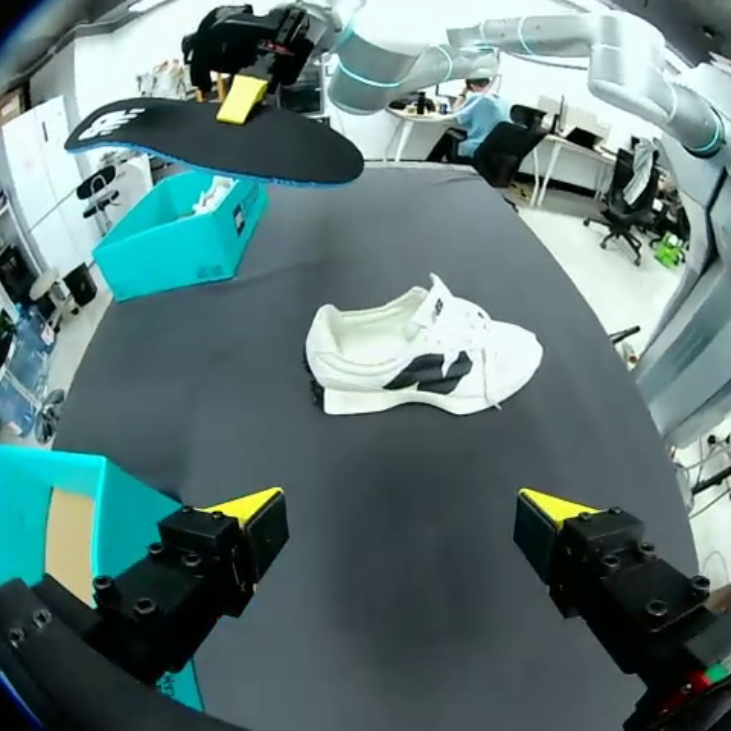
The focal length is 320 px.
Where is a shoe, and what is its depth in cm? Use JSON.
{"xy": [430, 349], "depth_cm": 32.0}
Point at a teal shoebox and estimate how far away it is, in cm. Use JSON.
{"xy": [159, 250], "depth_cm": 41.6}
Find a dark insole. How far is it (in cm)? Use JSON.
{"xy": [285, 148], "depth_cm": 16.8}
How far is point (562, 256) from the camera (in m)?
2.087
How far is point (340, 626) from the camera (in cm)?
23.2
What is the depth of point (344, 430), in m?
0.358
